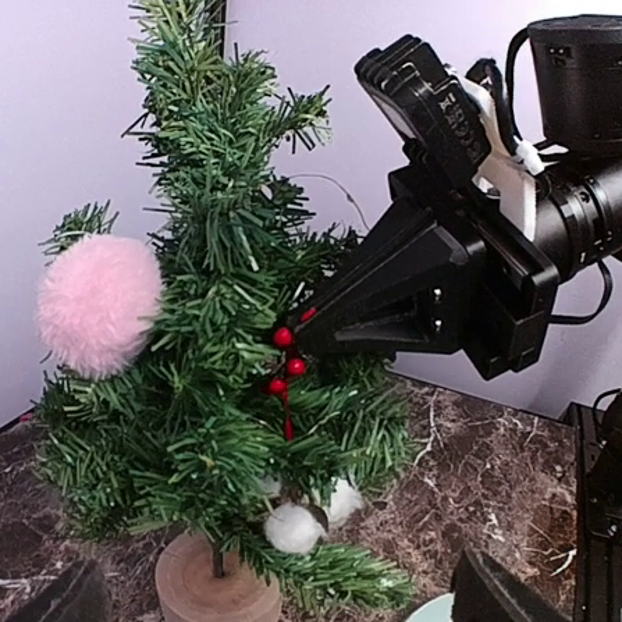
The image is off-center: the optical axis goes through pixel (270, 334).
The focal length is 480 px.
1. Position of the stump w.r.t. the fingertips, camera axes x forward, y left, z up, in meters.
0.233, 0.035, -0.162
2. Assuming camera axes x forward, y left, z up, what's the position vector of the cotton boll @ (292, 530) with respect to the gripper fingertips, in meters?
0.153, -0.009, -0.053
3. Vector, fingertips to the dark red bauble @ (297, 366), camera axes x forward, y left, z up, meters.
0.122, -0.009, 0.040
